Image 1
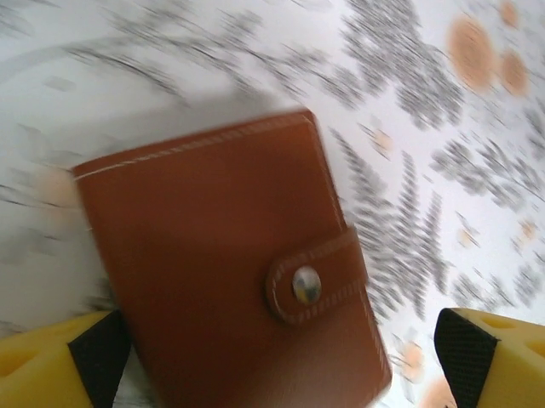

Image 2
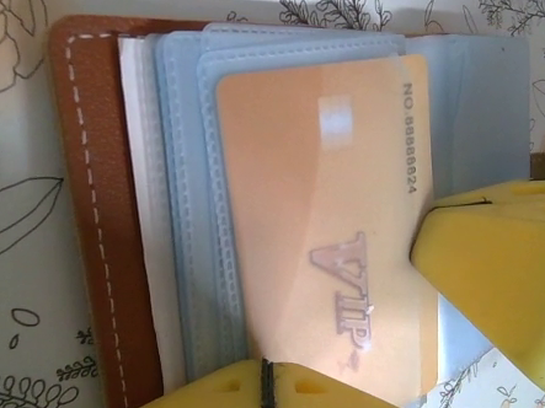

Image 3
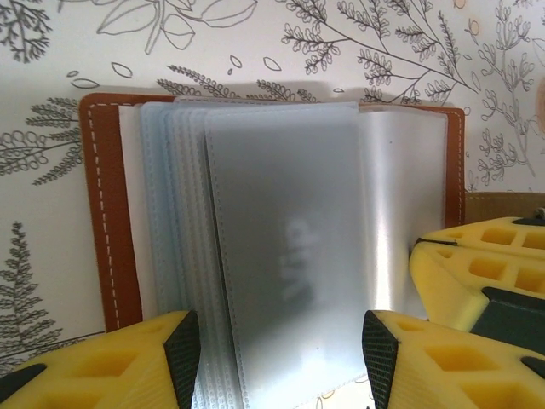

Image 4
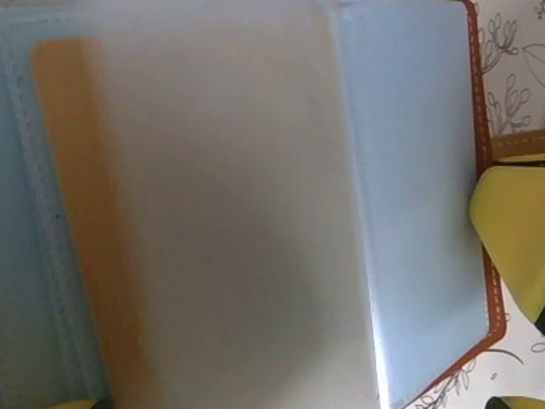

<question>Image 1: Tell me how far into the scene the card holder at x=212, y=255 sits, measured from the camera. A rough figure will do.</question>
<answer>The camera is 9 cm from the card holder at x=212, y=255.</answer>
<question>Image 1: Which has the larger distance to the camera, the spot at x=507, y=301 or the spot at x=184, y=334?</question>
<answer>The spot at x=507, y=301 is further.</answer>
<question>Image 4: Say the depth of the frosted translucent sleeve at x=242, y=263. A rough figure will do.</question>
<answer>10 cm or so.</answer>
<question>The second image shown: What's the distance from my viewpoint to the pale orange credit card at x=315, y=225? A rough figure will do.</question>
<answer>Roughly 10 cm from the viewpoint.</answer>
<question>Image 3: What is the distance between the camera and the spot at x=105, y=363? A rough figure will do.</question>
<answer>That's 7 cm.</answer>
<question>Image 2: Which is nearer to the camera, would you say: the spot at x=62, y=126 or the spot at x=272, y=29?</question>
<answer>Should be the spot at x=62, y=126.</answer>
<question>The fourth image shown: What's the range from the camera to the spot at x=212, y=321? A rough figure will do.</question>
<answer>I'd say 10 cm.</answer>
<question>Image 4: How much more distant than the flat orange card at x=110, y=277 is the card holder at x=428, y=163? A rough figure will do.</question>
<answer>Approximately 5 cm.</answer>
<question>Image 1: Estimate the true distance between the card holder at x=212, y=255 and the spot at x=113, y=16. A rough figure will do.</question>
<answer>Roughly 8 cm in a straight line.</answer>
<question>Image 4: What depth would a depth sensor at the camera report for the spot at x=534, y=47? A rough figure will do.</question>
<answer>Its depth is about 19 cm.</answer>
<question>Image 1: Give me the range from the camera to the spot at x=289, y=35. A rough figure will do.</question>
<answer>Roughly 13 cm from the viewpoint.</answer>
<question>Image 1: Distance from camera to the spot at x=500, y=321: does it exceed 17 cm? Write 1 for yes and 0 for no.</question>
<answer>0</answer>
